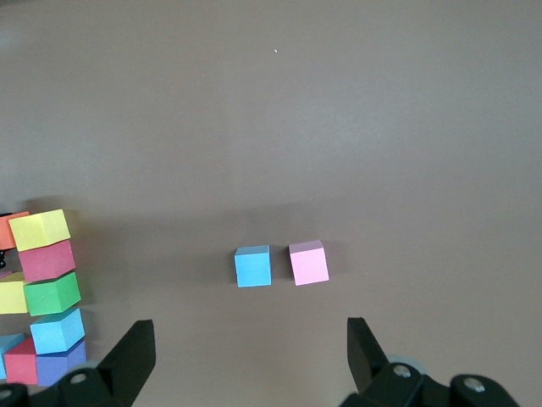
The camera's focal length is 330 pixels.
fingers to the blue block at (252, 260) forward along the tool axis	0.42 meters
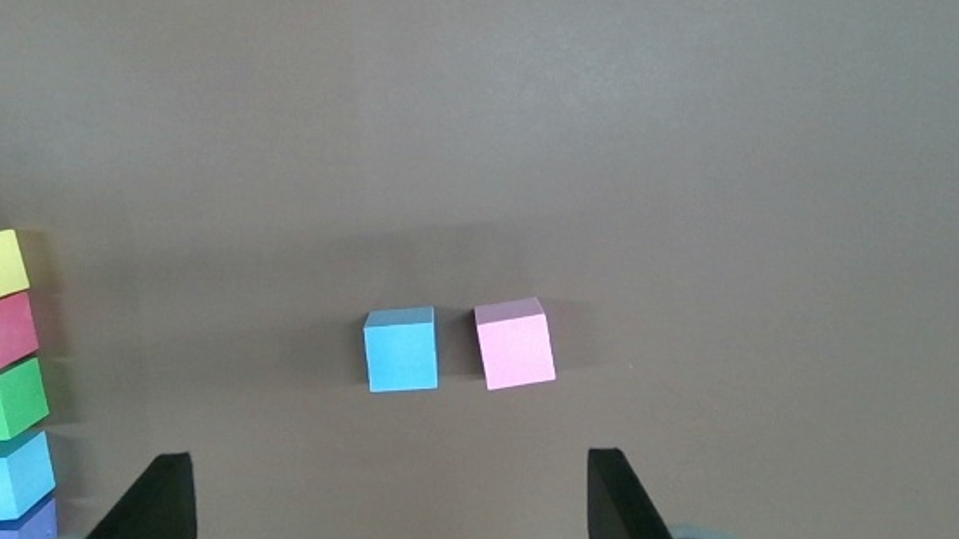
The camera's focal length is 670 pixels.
fingers to the pink block at (514, 337) forward along the tool axis	0.41 meters
